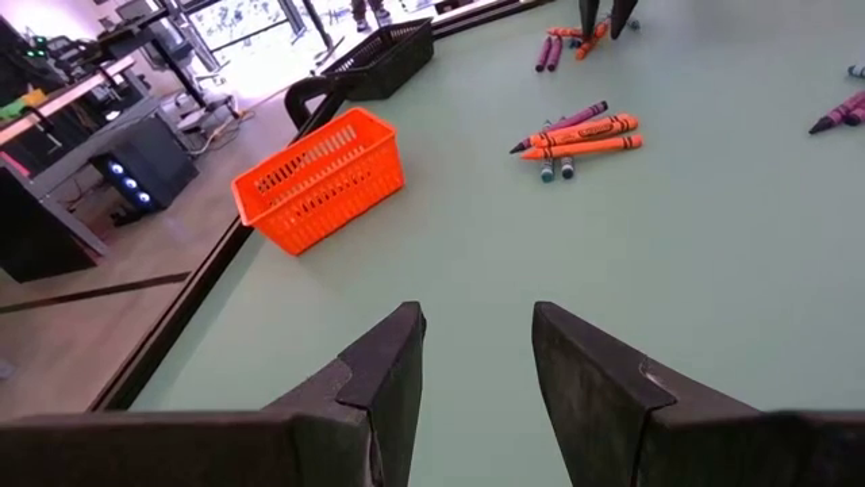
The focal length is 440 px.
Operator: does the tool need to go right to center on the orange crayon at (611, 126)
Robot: yes
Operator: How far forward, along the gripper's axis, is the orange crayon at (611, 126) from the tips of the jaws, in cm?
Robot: 27.5 cm
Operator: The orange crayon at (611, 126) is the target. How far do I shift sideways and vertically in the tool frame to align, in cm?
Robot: right 13.3 cm / up 2.7 cm
